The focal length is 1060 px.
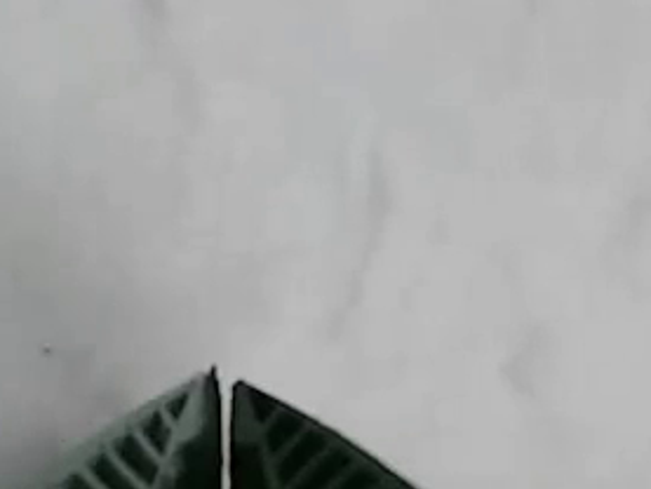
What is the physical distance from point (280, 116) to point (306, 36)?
0.041 ft

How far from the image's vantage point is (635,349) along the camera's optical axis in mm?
150

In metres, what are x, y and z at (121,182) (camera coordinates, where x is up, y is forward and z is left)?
(0.009, 0.145, 0.028)

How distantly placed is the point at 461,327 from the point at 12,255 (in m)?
0.062

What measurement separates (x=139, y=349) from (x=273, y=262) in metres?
0.022

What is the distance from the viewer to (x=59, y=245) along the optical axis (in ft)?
0.467

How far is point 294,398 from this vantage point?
5.66 inches

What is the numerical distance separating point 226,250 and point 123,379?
22 millimetres

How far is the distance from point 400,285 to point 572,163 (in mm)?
31

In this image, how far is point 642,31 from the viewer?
0.514 ft

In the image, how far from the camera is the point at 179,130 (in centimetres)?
14.7

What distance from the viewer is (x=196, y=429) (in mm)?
116

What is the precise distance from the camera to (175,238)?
0.145 m

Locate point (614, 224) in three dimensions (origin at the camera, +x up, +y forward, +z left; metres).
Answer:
(0.003, 0.152, -0.041)

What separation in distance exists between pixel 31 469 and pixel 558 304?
0.075 meters

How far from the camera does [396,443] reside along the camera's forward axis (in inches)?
5.68

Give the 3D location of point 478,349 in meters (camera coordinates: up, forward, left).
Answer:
(-0.014, 0.148, -0.021)

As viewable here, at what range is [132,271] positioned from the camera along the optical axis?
0.143 metres
